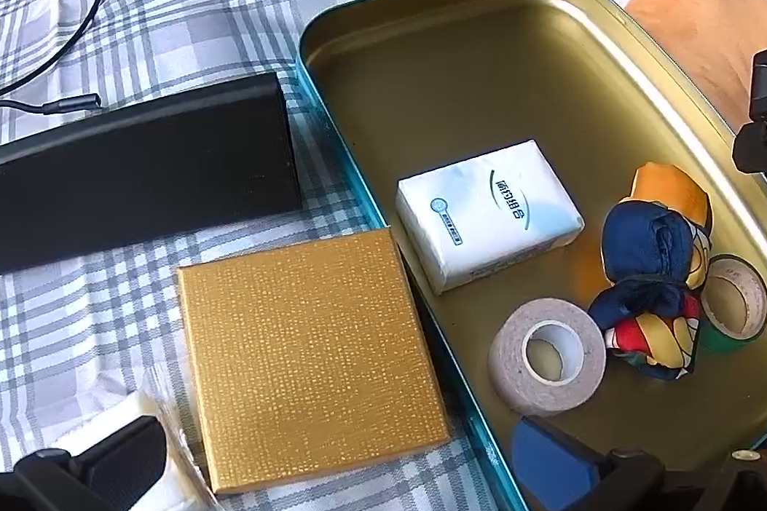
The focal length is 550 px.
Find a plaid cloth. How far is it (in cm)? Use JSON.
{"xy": [8, 362], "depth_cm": 23.0}
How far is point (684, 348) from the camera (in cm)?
20.0
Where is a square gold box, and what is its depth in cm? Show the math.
Position in the image: (307, 349)
Edge pixels: (194, 382), (423, 336)
Apparent size = √((423 − 194)² + (382 − 336)²) = 234 px
Real size ≈ 8.4 cm
Depth = focal length × real size / apparent size = 550 × 8.4 / 234 = 19.7 cm
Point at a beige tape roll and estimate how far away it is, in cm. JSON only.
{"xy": [534, 388], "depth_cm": 21.3}
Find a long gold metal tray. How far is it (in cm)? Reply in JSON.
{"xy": [425, 76], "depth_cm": 29.8}
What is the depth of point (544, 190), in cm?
24.0
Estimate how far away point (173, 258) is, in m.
0.245
